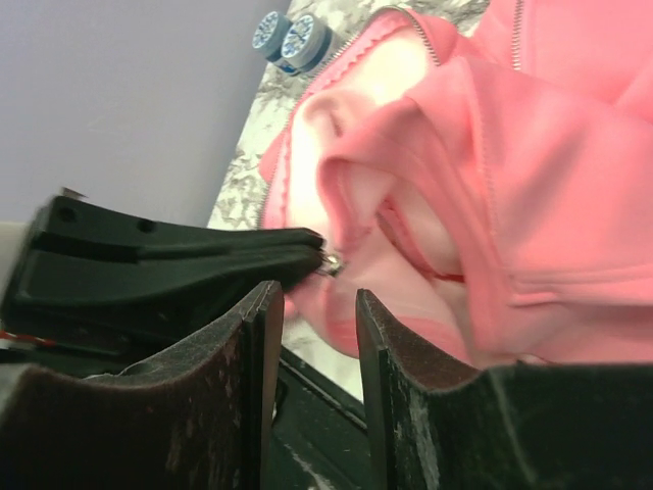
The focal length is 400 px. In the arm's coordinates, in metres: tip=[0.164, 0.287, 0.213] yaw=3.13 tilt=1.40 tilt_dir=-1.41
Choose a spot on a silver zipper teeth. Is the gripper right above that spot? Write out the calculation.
Silver zipper teeth: at (517, 22)
Where the gripper would land: (478, 350)
Offset right in the image ~ 0.076 m
Offset up in the image ~ 0.191 m
Image right, in the arm's axes = (cos(yaw), sin(yaw)) = (cos(3.13), sin(3.13)) = (-1.000, 0.012)
Image up, in the arm's axes = (-sin(yaw), cos(yaw)) = (-0.012, -1.000)
Move = offset right * image right + offset up * image up = 0.076 * (-1.000, 0.012) + 0.191 * (-0.012, -1.000) = (-0.078, -0.190) m
Goal = tip + move = (0.164, 0.287) + (-0.078, -0.190) = (0.086, 0.097) m
Distance to move = sqrt((-0.078)**2 + (-0.190)**2) = 0.205 m
Lined up (within 0.02 m)? 0.205 >= 0.02, so no
